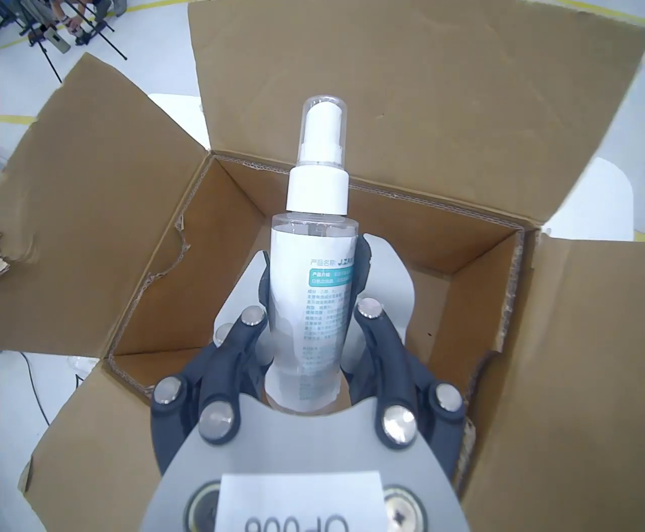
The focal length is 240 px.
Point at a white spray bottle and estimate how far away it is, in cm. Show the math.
Location: (312, 239)
Edges: (270, 250), (353, 257)
Size in pixels = sqrt((353 - 270)**2 + (257 - 250)**2) = 83 px
Real size ~ 3.7 cm
Distance from the camera = focal length * real size / size in pixels = 240 * 3.7 / 83 = 10.7 cm
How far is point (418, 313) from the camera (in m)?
0.310
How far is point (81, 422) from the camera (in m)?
0.186
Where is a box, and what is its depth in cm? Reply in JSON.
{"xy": [480, 110], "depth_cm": 13.6}
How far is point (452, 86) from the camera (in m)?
0.133
